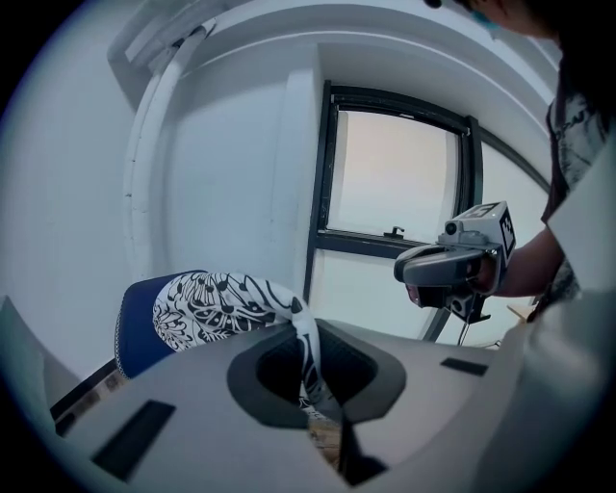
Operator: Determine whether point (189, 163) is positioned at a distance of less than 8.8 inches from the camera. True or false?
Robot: False.
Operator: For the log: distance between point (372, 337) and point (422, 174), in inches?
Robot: roughly 37.3 inches
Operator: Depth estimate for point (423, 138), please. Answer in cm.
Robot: Roughly 58.7 centimeters from the viewpoint.
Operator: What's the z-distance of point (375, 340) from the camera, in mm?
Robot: Roughly 70 millimeters.
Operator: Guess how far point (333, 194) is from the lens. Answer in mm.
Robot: Approximately 763 millimeters.
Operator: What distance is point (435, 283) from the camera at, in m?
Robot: I'd estimate 0.127 meters.
